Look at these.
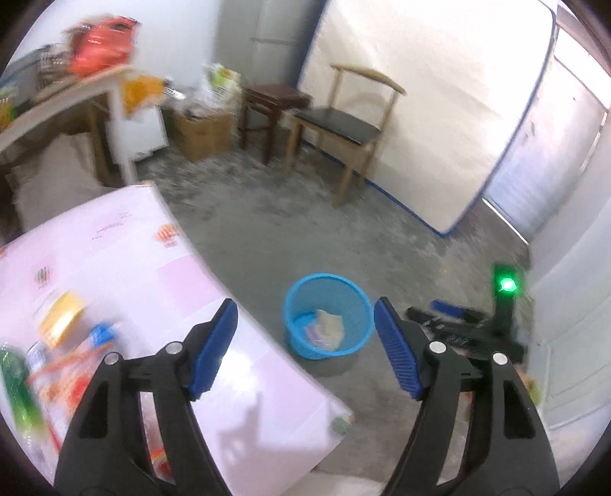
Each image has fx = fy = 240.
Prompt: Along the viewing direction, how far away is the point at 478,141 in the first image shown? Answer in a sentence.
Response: From where the picture was taken, the point at 478,141 in the first image shown is about 92.9 centimetres away.

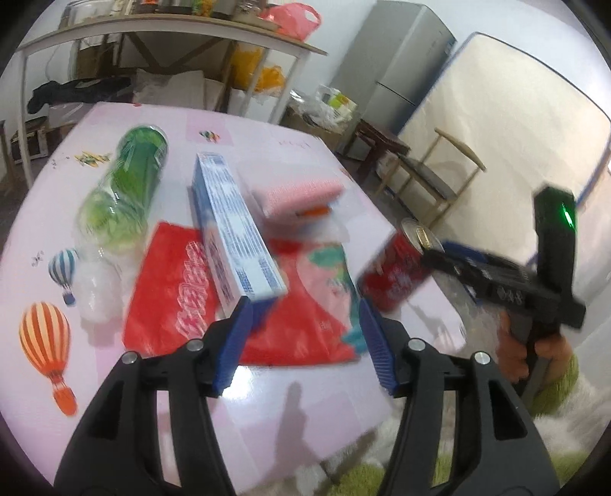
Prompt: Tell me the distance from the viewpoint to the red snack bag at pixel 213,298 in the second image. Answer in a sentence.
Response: Along the camera's viewing axis, the red snack bag at pixel 213,298 in the second image is 17.8 centimetres out.

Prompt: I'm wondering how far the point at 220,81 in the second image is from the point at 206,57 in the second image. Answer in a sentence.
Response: A straight line from the point at 206,57 in the second image to the point at 220,81 in the second image would be 31.4 centimetres long.

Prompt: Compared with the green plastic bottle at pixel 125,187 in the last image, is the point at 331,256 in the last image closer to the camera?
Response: no

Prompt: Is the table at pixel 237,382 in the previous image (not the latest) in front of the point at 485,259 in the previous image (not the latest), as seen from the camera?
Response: yes

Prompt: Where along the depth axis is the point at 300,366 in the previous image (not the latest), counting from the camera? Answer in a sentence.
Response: In camera coordinates, the point at 300,366 in the previous image (not the latest) has a depth of 68.9 centimetres.

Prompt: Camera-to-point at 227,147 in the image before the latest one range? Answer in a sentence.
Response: The depth of the point at 227,147 in the image before the latest one is 137.3 centimetres.

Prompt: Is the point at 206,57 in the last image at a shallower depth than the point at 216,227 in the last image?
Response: no

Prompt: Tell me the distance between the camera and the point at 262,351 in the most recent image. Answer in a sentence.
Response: Measured from the camera, the point at 262,351 in the most recent image is 16.7 centimetres away.

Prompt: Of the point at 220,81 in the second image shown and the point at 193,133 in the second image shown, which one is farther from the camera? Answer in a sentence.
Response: Comparing the point at 193,133 in the second image shown with the point at 220,81 in the second image shown, the object at greater depth is the point at 220,81 in the second image shown.

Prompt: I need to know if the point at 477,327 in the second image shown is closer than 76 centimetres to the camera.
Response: no

